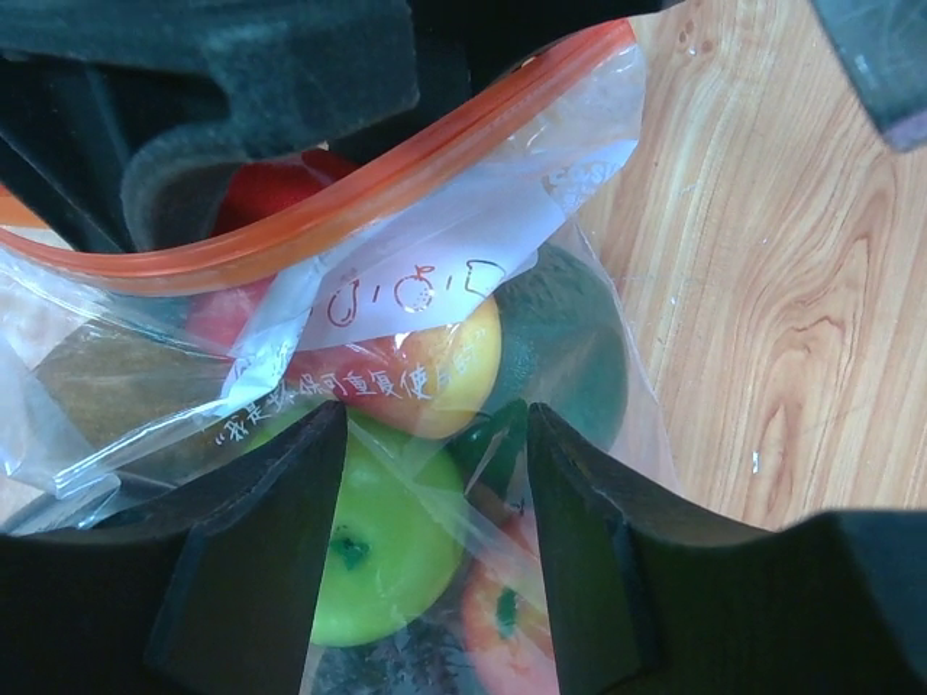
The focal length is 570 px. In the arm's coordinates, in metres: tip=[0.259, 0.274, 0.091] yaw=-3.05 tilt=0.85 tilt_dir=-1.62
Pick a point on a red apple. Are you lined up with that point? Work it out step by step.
Red apple: pixel (423, 382)
Where the gripper would land if lowered vertically: (434, 417)
Offset right in the image ≈ -0.005 m
Offset up in the image ≈ 0.011 m
Image right, in the arm's axes = (cos(yaw), sin(yaw)) = (cos(-3.05), sin(-3.05)) = (-0.996, -0.091)
Image up, in the arm's axes = (-sin(yaw), cos(yaw)) = (0.091, -0.996)
Move = offset right * image right + offset up * image up = -0.005 * (-0.996, -0.091) + 0.011 * (0.091, -0.996) = (0.006, -0.011) m
Target = tip + move = (0.259, 0.274) + (0.006, -0.011) = (0.265, 0.263) m
Distance to move = sqrt(0.006^2 + (-0.011)^2) = 0.013 m
Lined up (within 0.02 m)? 0.013 < 0.02, so yes
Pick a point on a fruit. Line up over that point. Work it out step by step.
Fruit: pixel (394, 558)
Where the gripper would land if lowered vertically: (434, 417)
Offset right in the image ≈ -0.011 m
Offset up in the image ≈ -0.040 m
Image right, in the arm's axes = (cos(yaw), sin(yaw)) = (cos(-3.05), sin(-3.05)) = (-0.996, -0.091)
Image up, in the arm's axes = (-sin(yaw), cos(yaw)) = (0.091, -0.996)
Move = offset right * image right + offset up * image up = -0.011 * (-0.996, -0.091) + (-0.040) * (0.091, -0.996) = (0.007, 0.041) m
Target = tip + move = (0.259, 0.274) + (0.007, 0.041) = (0.266, 0.315) m
Distance to move = sqrt(0.007^2 + 0.041^2) = 0.042 m
Lined up before the move (within 0.02 m)? 0.042 >= 0.02, so no
